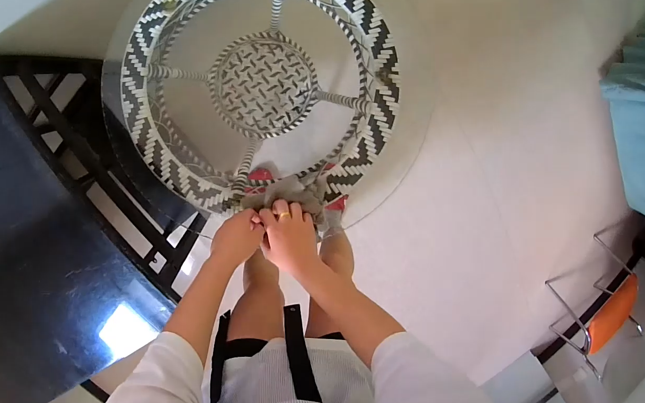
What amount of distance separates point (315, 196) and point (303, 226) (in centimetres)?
6.1

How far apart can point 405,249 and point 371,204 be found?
0.276 metres

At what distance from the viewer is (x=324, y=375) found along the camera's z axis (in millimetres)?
433

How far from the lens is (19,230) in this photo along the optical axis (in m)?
0.372

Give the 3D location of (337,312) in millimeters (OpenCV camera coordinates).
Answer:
(22, 144, 405)

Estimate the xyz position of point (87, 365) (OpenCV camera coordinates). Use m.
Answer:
(-0.474, 0.344, 0.474)

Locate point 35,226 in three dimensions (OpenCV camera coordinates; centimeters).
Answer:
(-45.9, 3.6, 36.9)

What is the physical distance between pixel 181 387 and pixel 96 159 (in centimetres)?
41.8

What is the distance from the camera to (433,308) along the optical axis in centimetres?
143.1

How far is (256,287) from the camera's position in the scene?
2.340 ft

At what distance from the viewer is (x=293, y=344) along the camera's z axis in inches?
19.26

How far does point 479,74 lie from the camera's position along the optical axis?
1.062 m

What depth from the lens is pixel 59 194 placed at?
35.2 centimetres

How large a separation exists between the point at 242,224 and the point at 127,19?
1.351ft

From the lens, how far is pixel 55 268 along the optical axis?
40.1cm

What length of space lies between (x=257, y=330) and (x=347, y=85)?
0.758 meters

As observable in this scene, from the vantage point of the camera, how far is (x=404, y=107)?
3.594ft

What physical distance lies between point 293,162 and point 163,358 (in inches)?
35.04
